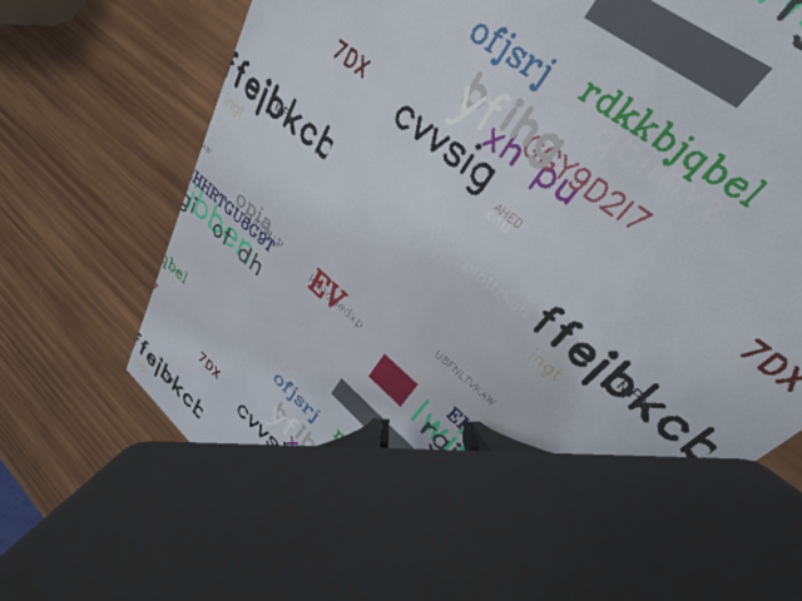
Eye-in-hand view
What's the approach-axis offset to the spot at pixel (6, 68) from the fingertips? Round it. ~12 cm
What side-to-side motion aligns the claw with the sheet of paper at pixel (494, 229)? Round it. right: 2 cm
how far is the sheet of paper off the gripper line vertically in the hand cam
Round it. up: 6 cm
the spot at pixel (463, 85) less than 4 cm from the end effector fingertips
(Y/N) N
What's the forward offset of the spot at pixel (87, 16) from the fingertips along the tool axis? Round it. ~9 cm
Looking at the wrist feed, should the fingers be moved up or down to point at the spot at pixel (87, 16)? up
